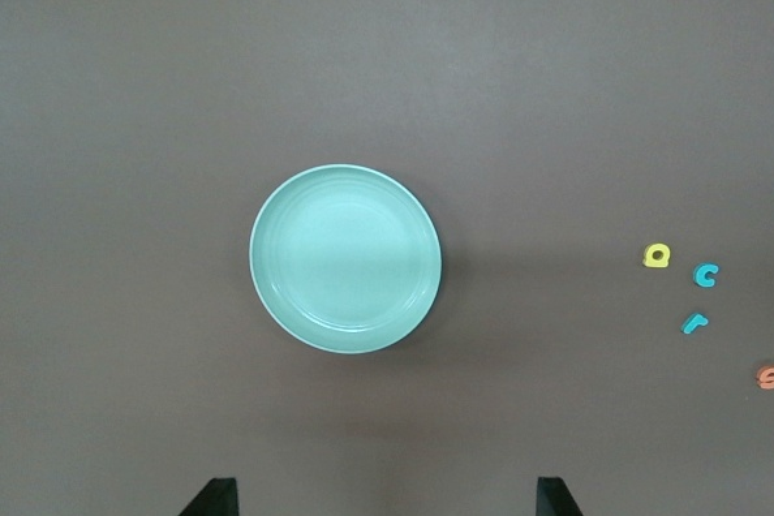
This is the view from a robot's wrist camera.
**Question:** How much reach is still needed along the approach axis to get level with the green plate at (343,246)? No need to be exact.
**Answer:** About 38 centimeters.

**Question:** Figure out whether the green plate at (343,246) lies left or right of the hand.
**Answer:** Left.

